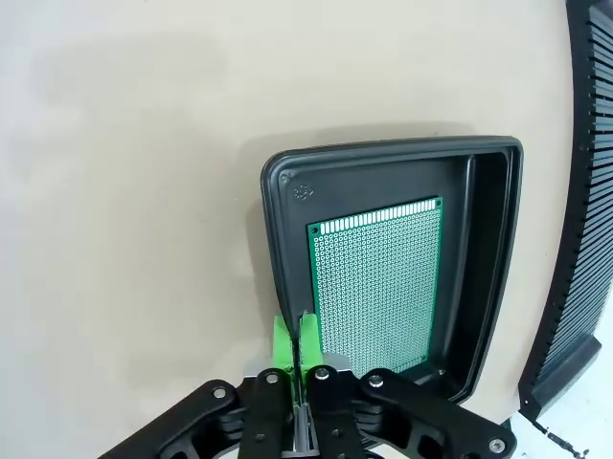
depth gap point [411, 239] vs point [171, 18] - 5.8 cm
sensor-to-tray located at [488, 249] distance - 17.5 cm
the tray located at [488, 249] distance from point [71, 36] - 22.2 cm
dist point [521, 59] to point [223, 173] - 20.3 cm
point [295, 51] distance from lens - 12.7 cm
